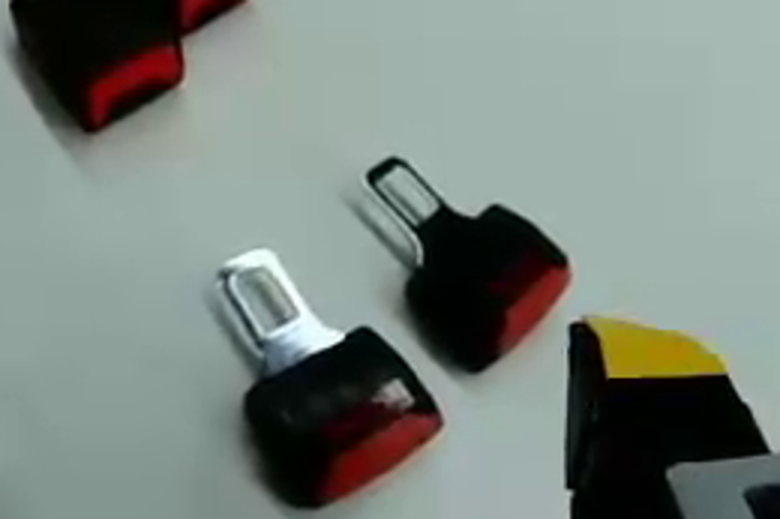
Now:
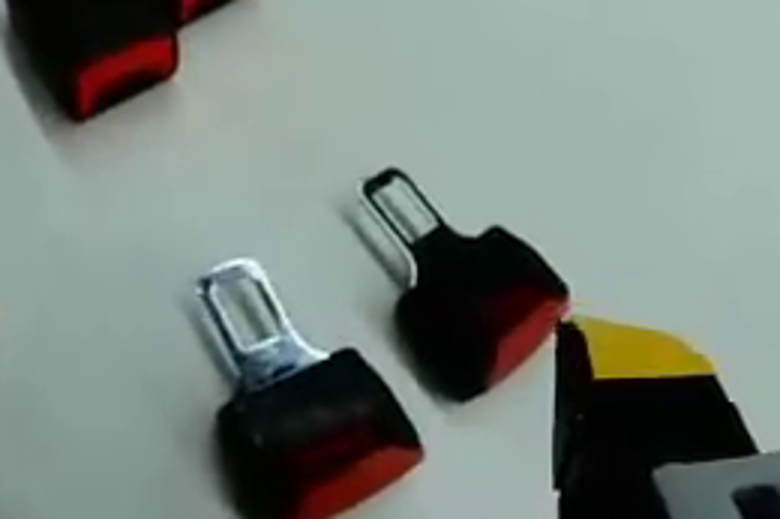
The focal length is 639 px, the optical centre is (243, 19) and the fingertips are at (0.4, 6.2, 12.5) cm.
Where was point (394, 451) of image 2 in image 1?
[414, 422]
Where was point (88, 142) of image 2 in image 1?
[102, 151]
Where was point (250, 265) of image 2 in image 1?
[265, 256]
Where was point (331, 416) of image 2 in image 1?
[353, 393]
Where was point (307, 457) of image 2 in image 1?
[333, 433]
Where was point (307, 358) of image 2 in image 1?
[325, 339]
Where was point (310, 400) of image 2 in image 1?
[332, 378]
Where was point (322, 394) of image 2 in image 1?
[343, 372]
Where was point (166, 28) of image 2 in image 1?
[170, 38]
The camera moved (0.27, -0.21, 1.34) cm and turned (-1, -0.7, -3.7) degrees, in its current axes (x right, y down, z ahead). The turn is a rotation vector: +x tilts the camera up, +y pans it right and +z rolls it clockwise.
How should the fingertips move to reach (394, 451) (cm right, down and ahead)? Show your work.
In image 1: (414, 422)
Lens distortion: too large to triangulate
Depth ≈ 14.9 cm
Right of the camera ≈ 4.3 cm
Down from the camera ≈ 12.4 cm
Offset = (right, down, depth) − fingertips = (4.3, 12.4, 14.9) − (0.4, 6.2, 12.5) = (3.9, 6.2, 2.4) cm
Is that point where the fingertips would close? no
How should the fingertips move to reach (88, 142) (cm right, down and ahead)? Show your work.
In image 1: (102, 151)
Lens distortion: small
Corrected for the turn = (102, 151) rotated by (1, 0.7, 3.7) degrees = (103, 130)
Parallax in x = 103 − 88 = 15 px
Pixels from centre = 103 − 243 = -140 px
Depth = (focal length × move right − pixels from centre × move ahead) / parallax = (639 × 0.27 − (-140) × 1.34) / 15 = (172.53 − (-187.6)) / 15 = 360.13 / 15 = 24.0 cm
Right of the camera ≈ -6.1 cm
Down from the camera ≈ 4.8 cm
Offset = (right, down, depth) − fingertips = (-6.1, 4.8, 24.0) − (0.4, 6.2, 12.5) = (-6.5, -1.4, 11.5) cm
Is that point where the fingertips would close? no
